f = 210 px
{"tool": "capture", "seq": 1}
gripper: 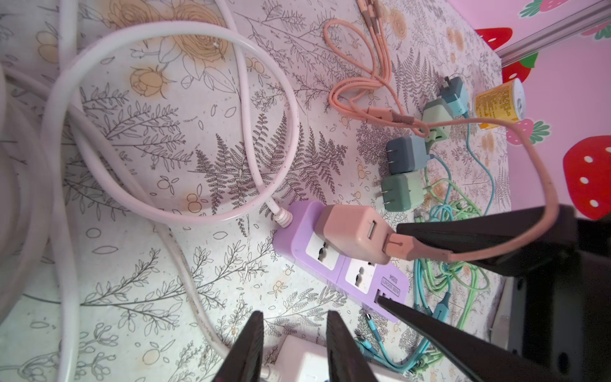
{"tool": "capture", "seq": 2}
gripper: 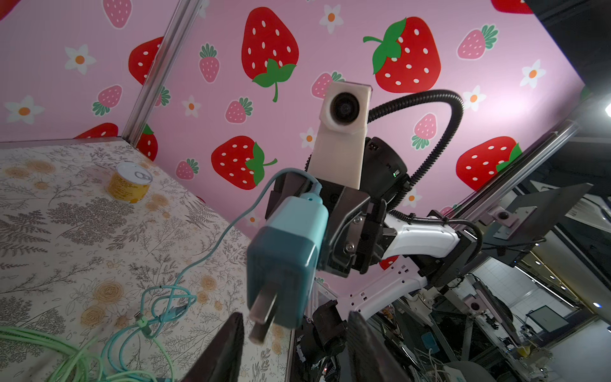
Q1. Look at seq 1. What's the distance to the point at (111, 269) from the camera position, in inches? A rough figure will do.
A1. 5 in.

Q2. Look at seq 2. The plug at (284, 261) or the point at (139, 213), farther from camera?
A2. The point at (139, 213).

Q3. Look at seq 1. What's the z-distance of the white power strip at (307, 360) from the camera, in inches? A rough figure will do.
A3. 7 in.

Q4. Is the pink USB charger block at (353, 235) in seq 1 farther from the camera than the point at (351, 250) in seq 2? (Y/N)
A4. N.

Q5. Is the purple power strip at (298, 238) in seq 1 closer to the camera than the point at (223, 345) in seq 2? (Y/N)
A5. N.

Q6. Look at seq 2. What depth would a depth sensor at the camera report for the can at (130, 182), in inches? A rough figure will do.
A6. 19 in.

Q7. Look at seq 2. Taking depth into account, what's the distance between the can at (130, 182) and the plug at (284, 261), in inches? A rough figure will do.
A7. 22 in.

